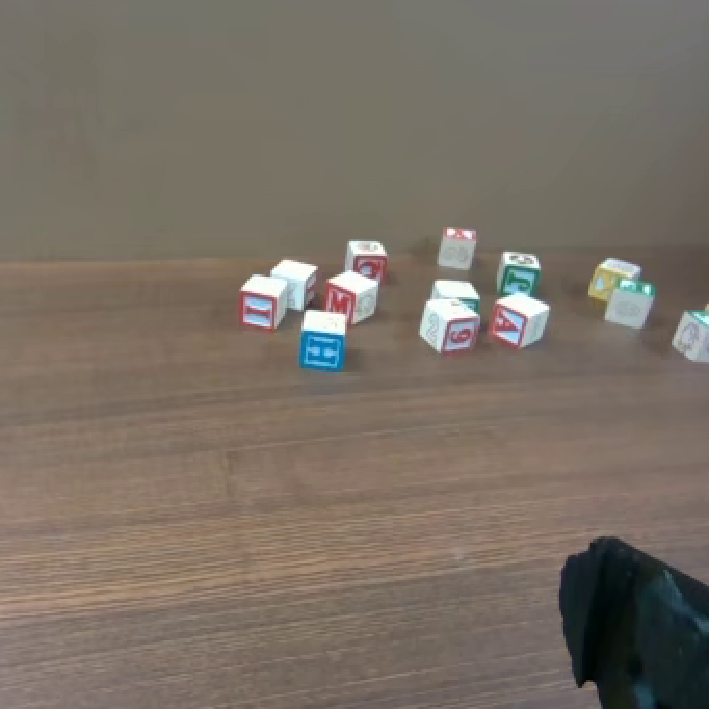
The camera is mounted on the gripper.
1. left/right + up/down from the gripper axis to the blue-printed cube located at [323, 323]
1.7 inches right and 5.0 inches down
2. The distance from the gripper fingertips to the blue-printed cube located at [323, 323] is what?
14.9 inches
